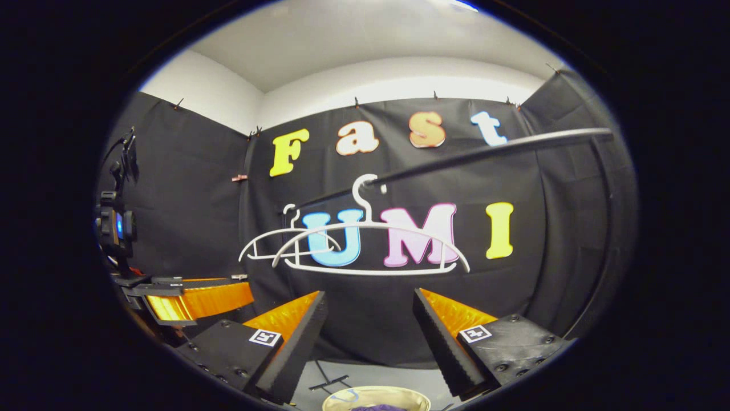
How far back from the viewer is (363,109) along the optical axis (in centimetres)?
93.0

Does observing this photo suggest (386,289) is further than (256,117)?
No

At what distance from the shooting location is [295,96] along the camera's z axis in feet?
4.544

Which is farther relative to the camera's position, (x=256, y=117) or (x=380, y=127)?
(x=256, y=117)

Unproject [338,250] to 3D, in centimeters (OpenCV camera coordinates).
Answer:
(-13.4, 21.6, 83.5)

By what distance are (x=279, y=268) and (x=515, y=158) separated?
1.468 metres

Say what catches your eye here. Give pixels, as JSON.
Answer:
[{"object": "purple clothes", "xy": [376, 407]}, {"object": "black rail", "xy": [485, 151]}]

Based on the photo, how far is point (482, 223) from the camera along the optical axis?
0.704 m

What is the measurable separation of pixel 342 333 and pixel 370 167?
0.999 metres

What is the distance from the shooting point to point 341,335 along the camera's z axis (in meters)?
0.760

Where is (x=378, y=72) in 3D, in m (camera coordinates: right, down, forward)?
(0.116, -1.497, 1.271)

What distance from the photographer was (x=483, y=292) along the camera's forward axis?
0.645 metres

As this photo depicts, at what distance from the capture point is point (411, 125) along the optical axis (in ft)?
2.790

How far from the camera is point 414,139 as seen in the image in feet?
2.740

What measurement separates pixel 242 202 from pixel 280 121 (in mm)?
947

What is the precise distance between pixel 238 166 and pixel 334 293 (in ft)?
3.552

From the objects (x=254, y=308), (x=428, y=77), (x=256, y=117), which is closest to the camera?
(x=254, y=308)

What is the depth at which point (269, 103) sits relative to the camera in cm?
144.3
